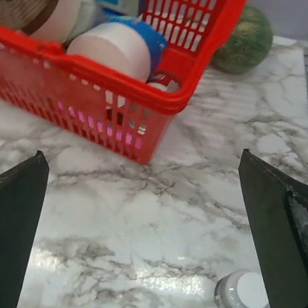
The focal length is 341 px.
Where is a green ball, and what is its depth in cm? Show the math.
Pixel: (245, 39)
Opposite edges: (228, 73), (265, 16)
Size in pixels = sqrt((265 - 228)^2 + (73 - 16)^2) = 68 px
Physical size ≈ 11.8 cm
Depth = focal length * physical size / size in pixels = 341 * 11.8 / 68 = 59.2 cm
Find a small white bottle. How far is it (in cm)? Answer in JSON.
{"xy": [242, 292], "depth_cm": 37.9}
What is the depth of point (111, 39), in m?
0.448
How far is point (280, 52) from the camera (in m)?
0.704
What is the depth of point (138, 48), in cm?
46.8
